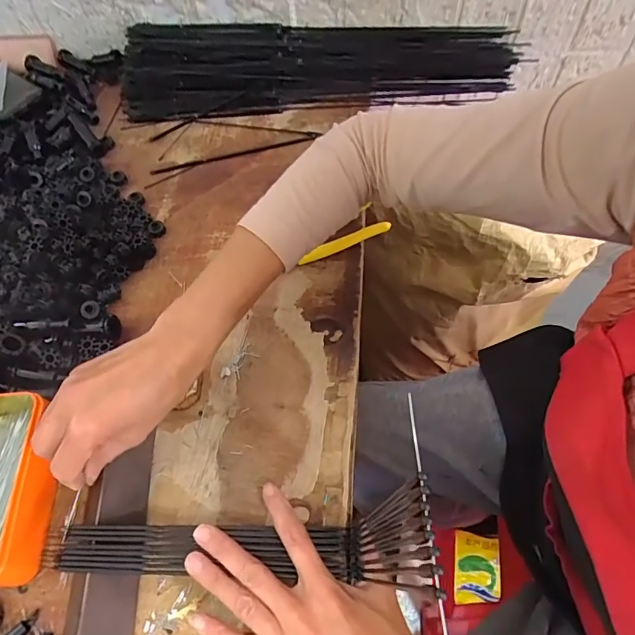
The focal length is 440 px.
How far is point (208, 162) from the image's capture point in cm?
54.8

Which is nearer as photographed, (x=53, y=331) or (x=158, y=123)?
(x=53, y=331)

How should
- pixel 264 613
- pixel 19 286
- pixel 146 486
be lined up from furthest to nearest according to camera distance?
pixel 19 286 → pixel 146 486 → pixel 264 613

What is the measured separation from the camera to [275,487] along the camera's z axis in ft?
1.133

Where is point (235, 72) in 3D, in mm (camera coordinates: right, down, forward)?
(-109, -320, 586)

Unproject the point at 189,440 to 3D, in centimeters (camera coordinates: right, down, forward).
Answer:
(-11.4, 10.9, 38.1)

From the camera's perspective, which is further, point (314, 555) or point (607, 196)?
point (314, 555)

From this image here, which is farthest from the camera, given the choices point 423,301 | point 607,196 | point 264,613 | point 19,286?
point 423,301

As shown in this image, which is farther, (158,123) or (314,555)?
(158,123)

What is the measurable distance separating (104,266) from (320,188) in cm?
25.1

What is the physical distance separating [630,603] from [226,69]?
0.660 metres

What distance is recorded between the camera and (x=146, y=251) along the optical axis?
477 mm

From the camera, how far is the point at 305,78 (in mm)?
593

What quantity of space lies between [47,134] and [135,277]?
0.277 meters

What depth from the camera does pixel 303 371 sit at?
412mm

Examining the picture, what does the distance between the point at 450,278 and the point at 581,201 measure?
15.93 inches

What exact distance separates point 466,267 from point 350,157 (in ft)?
1.117

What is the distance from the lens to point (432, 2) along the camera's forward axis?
1.973 ft

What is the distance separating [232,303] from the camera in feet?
1.106

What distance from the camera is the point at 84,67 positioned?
2.114 ft

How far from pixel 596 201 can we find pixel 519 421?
31.0cm

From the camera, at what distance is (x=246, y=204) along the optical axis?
0.523 m

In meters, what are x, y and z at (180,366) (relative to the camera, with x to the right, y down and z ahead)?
(-0.102, 0.037, 0.324)
